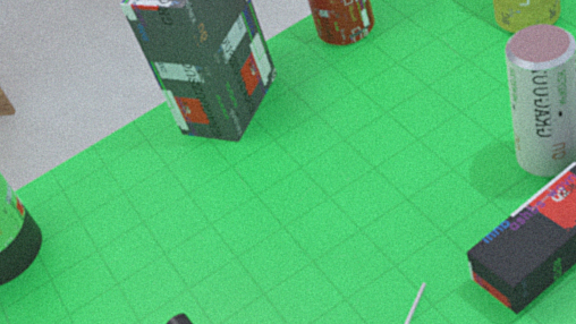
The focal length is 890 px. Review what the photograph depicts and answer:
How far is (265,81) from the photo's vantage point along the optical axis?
94.1cm

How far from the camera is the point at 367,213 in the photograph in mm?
803

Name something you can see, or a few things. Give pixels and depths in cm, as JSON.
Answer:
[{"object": "box", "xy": [575, 212], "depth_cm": 70.2}, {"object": "can", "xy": [543, 99], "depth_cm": 70.8}]

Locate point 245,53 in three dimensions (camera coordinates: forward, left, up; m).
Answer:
(0.893, 0.043, 0.109)

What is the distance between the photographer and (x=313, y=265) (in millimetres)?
779

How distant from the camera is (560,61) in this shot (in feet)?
2.247

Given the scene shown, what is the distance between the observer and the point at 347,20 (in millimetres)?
937

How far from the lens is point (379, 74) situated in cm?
92.3

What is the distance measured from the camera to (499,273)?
682 mm

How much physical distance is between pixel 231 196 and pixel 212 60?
13.2cm

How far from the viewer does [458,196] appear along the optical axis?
31.11 inches

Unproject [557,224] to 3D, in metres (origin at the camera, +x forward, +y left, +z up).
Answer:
(0.698, -0.209, -0.049)
